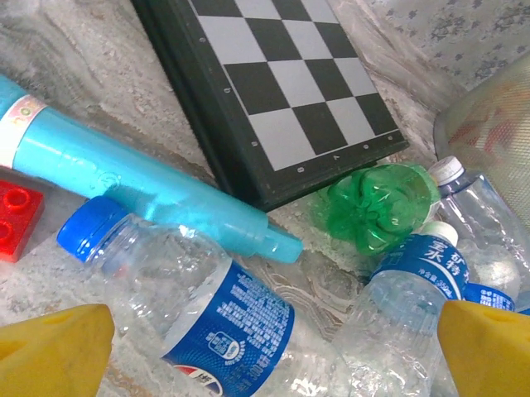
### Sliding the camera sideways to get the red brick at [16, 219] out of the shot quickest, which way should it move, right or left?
right

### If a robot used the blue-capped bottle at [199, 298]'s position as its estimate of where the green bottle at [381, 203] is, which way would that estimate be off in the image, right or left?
left

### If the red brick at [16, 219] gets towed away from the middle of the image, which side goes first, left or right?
left

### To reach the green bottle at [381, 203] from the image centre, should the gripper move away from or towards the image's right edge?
towards

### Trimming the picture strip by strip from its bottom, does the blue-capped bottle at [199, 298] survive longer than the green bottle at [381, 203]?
no

